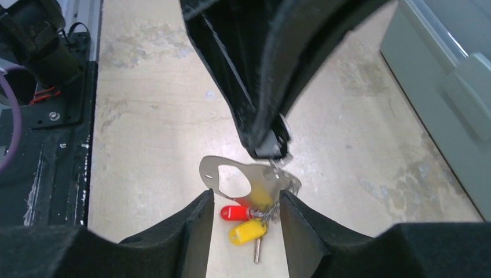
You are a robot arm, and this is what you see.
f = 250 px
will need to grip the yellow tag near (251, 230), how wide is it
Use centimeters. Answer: 2.2
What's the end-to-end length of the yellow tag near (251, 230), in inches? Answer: 1.8
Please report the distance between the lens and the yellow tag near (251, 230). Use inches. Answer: 11.7
